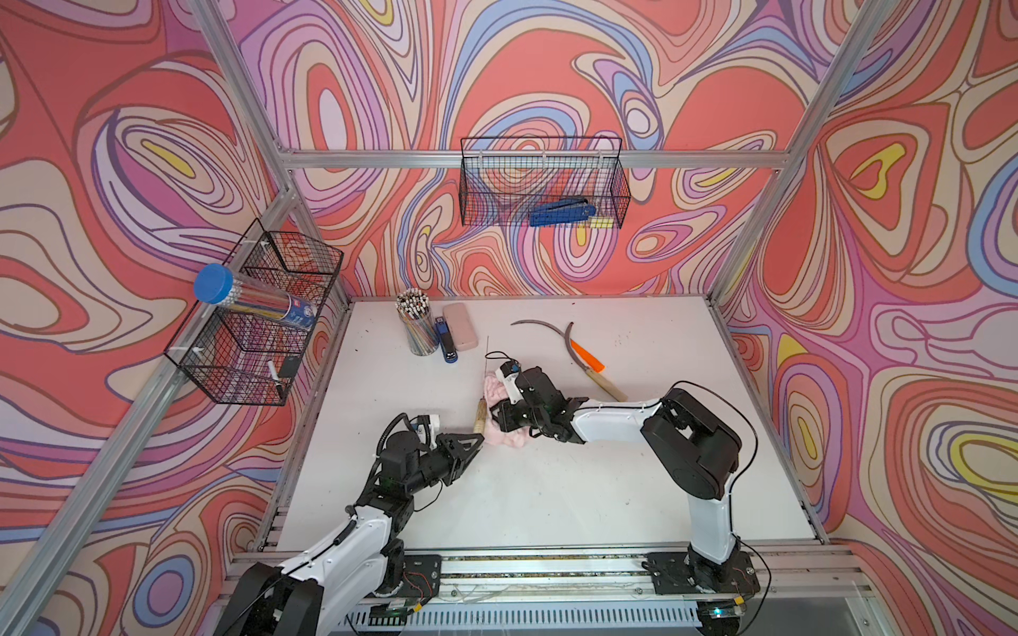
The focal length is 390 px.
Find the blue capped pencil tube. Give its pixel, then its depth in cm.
(216, 283), 63.4 cm
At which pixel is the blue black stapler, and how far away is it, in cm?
(445, 337), 107.9 cm
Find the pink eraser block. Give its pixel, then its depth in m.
(462, 325), 1.124 m
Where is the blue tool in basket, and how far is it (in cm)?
(579, 210), 87.4 cm
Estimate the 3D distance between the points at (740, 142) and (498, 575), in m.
1.09
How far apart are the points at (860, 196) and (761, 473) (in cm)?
60.9
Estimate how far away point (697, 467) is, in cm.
50.2
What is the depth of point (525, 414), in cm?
80.5
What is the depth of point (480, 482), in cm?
87.6
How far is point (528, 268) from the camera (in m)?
1.19
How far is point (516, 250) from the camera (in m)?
1.14
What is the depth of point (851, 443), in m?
0.76
